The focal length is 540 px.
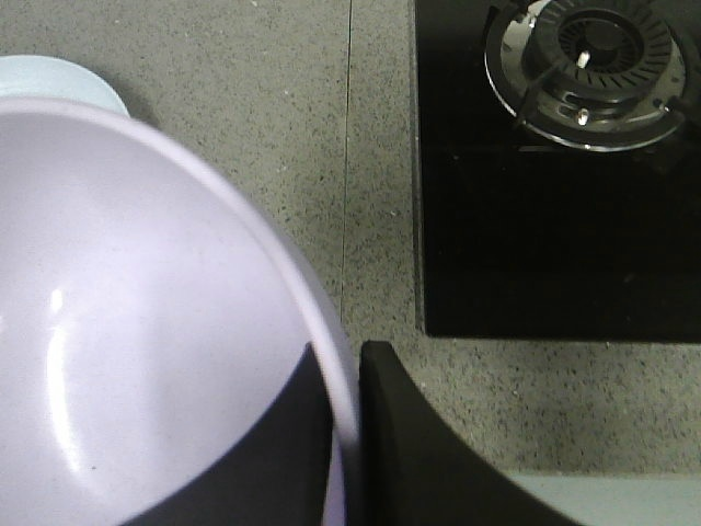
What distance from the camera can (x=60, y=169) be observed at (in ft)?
0.428

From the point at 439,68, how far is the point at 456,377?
272 mm

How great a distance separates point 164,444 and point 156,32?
1.522 ft

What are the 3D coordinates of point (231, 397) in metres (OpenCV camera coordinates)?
(-0.032, 0.040, 0.143)

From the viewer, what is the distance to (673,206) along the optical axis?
41.7cm

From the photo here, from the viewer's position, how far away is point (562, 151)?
17.33 inches

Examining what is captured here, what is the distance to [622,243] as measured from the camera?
15.97 inches

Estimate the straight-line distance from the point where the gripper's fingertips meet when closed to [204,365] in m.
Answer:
0.048

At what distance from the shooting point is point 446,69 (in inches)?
18.97

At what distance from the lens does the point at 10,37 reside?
516 mm

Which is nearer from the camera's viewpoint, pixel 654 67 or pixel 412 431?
pixel 412 431

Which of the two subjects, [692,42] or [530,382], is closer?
[530,382]

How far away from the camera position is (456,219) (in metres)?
0.418

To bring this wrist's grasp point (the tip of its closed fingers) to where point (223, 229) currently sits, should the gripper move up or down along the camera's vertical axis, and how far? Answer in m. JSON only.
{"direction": "up", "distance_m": 0.034}

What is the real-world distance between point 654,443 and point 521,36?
1.122 feet

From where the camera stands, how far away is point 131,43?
0.508 m

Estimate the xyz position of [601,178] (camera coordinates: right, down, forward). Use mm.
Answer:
(197, -53, 429)

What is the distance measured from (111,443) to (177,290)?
0.048 m

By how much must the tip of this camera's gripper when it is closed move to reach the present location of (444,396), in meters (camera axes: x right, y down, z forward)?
(0.062, 0.072, 0.246)

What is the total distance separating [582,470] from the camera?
346 millimetres

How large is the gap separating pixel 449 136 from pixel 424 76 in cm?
6.8

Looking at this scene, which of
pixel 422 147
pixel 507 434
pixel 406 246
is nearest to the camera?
pixel 507 434

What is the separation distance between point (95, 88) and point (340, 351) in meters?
0.439

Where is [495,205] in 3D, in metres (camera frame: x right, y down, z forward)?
(0.112, -0.031, 0.422)

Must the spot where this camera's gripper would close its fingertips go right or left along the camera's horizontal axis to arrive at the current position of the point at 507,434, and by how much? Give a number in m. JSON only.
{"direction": "right", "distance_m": 0.102}

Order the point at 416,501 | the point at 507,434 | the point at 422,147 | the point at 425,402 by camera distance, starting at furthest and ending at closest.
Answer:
the point at 422,147
the point at 507,434
the point at 425,402
the point at 416,501

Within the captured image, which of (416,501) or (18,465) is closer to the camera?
(416,501)
